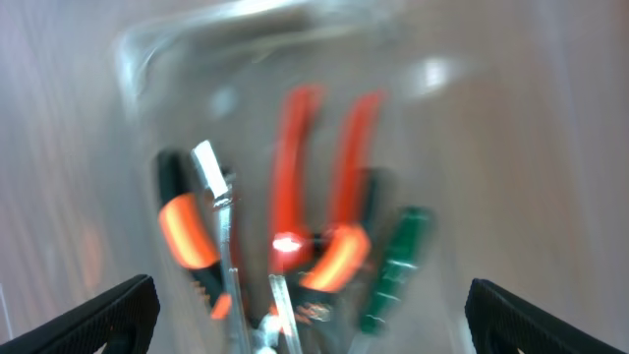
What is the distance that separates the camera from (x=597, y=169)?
7.11 inches

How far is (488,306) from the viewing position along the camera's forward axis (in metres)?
0.084

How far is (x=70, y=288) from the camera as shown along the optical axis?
176mm

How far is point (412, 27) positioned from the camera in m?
0.176

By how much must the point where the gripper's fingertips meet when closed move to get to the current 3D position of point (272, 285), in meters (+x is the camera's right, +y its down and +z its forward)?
(-0.021, 0.026, 0.083)

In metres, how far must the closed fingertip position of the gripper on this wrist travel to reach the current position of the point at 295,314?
0.094

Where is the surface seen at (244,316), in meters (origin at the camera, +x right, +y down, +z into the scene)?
(-0.038, 0.079, 0.178)

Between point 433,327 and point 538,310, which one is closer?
point 538,310

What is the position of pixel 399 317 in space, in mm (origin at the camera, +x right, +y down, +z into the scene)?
(50, 80, 180)

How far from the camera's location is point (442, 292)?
18.0 cm

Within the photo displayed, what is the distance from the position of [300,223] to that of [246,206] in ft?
0.103

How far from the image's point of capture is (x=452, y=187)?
17.9 cm

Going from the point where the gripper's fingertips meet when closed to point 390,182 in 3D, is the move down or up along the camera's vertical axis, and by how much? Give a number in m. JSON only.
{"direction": "up", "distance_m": 0.031}

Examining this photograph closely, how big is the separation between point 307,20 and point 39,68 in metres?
0.148

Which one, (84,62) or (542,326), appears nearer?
(542,326)

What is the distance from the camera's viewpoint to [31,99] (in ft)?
0.567

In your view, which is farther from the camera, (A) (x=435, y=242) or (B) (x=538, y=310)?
(A) (x=435, y=242)

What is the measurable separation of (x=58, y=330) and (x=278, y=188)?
0.119 meters

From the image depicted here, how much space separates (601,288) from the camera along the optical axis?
183mm

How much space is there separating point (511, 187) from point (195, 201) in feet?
0.583

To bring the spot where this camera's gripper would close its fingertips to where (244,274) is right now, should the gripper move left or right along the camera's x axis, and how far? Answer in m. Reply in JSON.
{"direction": "left", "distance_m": 0.037}

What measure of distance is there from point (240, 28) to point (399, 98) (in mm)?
96

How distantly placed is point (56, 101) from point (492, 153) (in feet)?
0.800

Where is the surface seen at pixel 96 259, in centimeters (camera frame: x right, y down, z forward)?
(-11.9, 4.6, 17.6)

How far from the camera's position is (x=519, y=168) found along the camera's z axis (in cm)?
18.0
